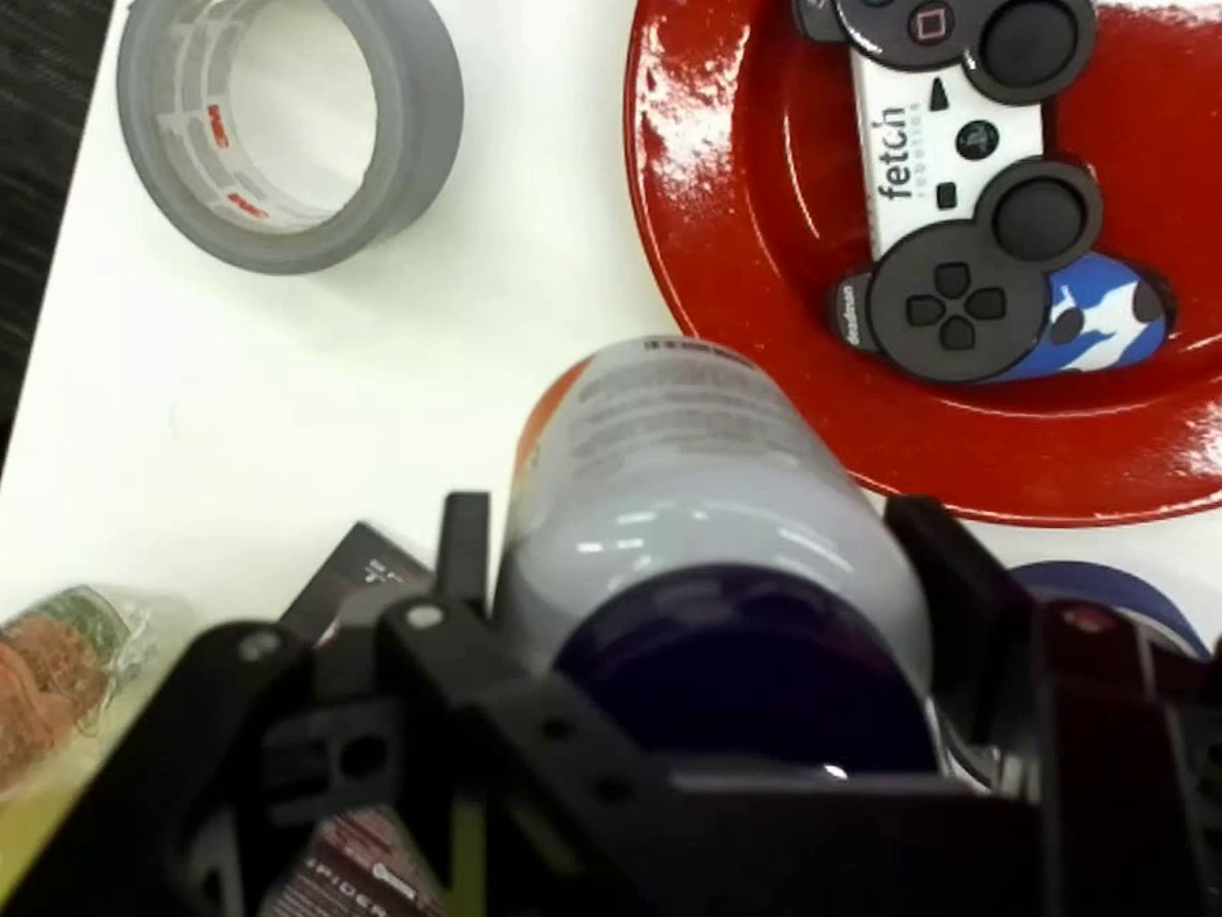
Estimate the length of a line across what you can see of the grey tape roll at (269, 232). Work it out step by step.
True span ≈ 11.1 cm
Opposite edges: (120, 111), (463, 111)
Span in the image = 463 - 120 = 343 px
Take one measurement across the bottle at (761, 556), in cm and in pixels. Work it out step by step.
True span ≈ 6.0 cm
Opposite edges: (507, 526), (915, 575)
Span in the image = √((915 - 507)² + (575 - 526)²) = 411 px
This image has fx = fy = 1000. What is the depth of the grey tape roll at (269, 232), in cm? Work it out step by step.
Depth = focal length × true span / span in the image = 1000 × 11.1 / 343 = 32.4 cm
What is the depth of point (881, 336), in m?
0.295
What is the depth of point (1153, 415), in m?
0.313
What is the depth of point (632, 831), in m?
0.079
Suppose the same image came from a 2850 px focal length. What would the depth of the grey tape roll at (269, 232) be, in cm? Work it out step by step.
Depth = focal length × true span / span in the image = 2850 × 11.1 / 343 = 92.2 cm
